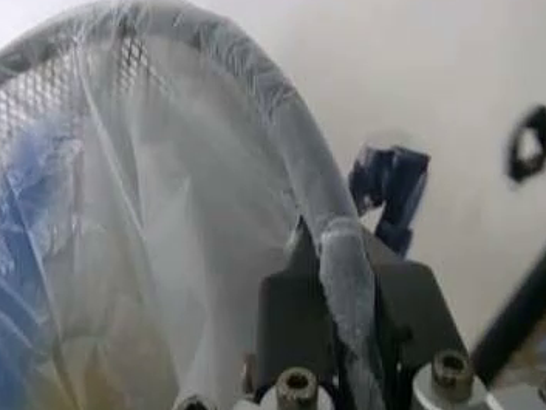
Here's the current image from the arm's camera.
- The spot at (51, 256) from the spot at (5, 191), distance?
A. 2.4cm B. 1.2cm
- A
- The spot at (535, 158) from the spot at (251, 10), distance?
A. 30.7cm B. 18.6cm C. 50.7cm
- A
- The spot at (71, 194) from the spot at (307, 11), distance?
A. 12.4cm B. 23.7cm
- B
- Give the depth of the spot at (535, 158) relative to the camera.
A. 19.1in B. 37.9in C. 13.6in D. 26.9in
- A
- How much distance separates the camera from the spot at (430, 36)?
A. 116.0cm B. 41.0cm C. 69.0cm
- B
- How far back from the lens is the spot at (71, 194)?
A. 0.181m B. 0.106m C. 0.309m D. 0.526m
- A
